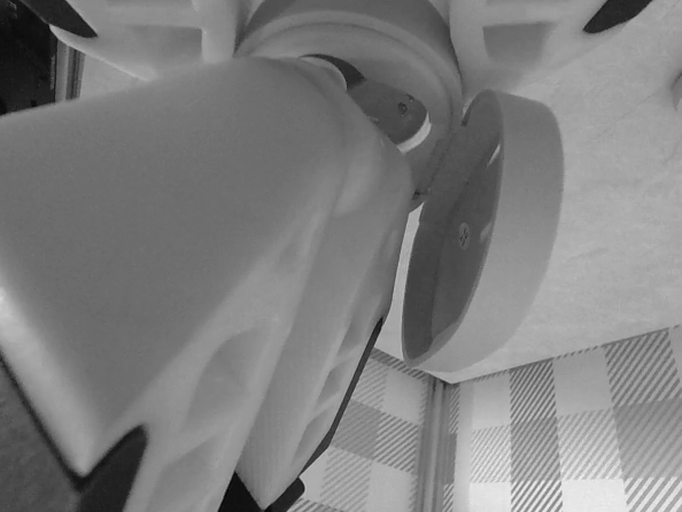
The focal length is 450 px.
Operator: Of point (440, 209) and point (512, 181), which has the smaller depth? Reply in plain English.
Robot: Point (512, 181).
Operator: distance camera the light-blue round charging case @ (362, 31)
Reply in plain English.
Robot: 59 millimetres.
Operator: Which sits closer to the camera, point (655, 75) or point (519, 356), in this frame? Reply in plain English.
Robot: Should be point (655, 75).
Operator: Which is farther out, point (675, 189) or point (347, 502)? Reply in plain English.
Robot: Point (347, 502), it's more distant.
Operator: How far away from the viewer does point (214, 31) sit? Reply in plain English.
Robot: That's 60 millimetres.
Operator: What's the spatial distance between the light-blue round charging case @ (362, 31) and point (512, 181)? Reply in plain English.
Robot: Roughly 28 millimetres.
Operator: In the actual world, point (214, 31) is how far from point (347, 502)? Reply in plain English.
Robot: Roughly 802 millimetres.
